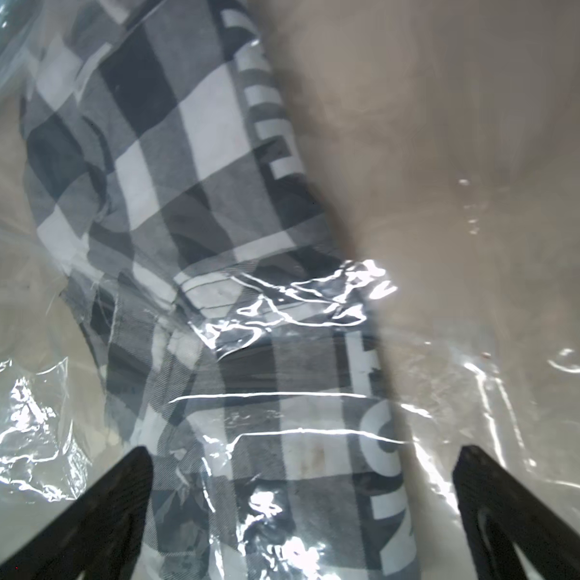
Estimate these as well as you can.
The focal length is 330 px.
how far do the fingers have to go forward to get to the grey plaid shirt at (217, 297)
Give it in inches.
about 4.3 in
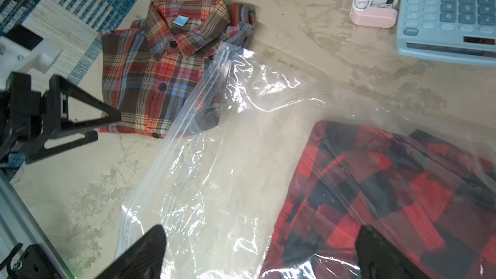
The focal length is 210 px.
how far do the fingers have to go forward to get to the darker plaid garment at (375, 191)
Give it in inches.
about 5.1 in
